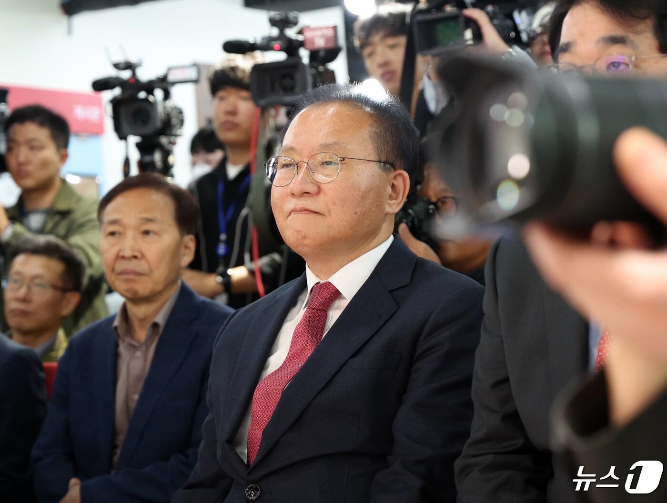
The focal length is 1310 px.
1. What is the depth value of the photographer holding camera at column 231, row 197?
Its depth is about 4.124 m.
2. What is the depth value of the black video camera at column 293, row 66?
Its depth is about 3.892 m.
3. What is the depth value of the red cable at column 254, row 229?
Its depth is about 3.845 m.
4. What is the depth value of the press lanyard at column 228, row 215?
Its depth is about 4.101 m.
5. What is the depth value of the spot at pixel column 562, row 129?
Its depth is about 1.899 m.
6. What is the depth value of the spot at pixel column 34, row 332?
Its depth is about 4.144 m.
